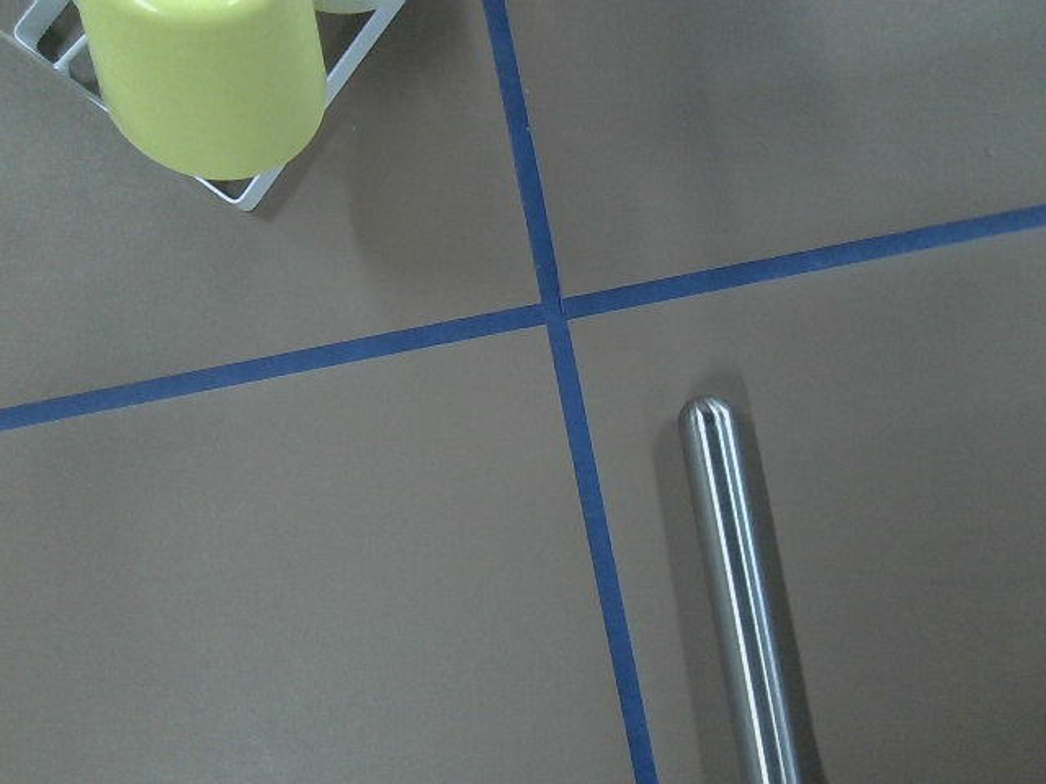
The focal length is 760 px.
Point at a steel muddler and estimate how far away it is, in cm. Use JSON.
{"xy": [744, 603], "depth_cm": 32.4}
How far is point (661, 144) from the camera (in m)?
0.34
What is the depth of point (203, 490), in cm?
34.5
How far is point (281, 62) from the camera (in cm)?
22.5
